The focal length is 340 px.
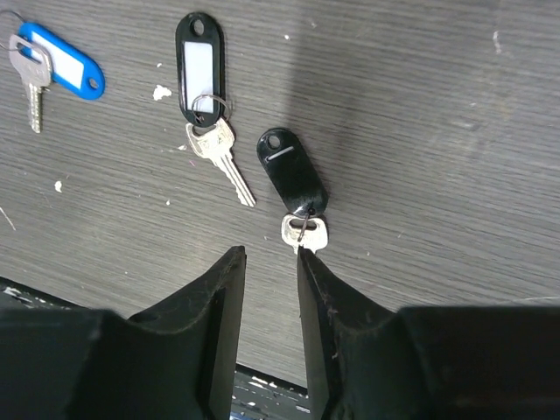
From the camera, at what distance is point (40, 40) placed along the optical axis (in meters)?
0.168

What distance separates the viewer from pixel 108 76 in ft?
0.559

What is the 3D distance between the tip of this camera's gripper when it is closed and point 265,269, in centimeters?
5.8

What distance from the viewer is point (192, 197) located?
0.193m

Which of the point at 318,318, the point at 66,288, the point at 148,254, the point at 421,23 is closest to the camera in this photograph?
the point at 318,318

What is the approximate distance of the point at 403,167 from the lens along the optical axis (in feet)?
0.502

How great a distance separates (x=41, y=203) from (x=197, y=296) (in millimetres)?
200

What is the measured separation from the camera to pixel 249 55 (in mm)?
147

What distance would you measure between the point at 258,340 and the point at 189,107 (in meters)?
0.162

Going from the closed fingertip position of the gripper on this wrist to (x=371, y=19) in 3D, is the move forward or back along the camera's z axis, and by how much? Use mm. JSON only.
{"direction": "back", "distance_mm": 21}

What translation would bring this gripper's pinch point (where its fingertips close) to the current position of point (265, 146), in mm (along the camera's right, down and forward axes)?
(-2, -50, 14)

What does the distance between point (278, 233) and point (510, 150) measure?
113 mm

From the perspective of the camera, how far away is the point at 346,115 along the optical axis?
14.9cm

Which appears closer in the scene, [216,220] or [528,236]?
[528,236]

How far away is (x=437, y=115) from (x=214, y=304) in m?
0.116

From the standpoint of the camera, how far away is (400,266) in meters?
0.179

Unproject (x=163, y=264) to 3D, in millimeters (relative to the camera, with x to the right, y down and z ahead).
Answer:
(-75, 34, 228)

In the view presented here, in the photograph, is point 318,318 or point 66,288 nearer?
point 318,318

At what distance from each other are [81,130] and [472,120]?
196 mm

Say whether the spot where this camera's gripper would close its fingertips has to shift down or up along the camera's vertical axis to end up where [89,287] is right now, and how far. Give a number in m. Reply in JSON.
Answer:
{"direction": "down", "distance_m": 0.039}

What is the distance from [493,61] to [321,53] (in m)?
0.064

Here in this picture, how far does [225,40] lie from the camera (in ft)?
0.482

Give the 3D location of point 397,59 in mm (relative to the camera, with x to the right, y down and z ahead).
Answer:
(48, -60, 133)

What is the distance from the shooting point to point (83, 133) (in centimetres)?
19.2

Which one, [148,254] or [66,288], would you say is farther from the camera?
[66,288]

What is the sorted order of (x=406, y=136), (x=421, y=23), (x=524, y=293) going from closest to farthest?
(x=421, y=23), (x=406, y=136), (x=524, y=293)

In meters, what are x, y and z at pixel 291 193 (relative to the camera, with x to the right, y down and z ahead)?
(0.008, -0.010, 0.170)
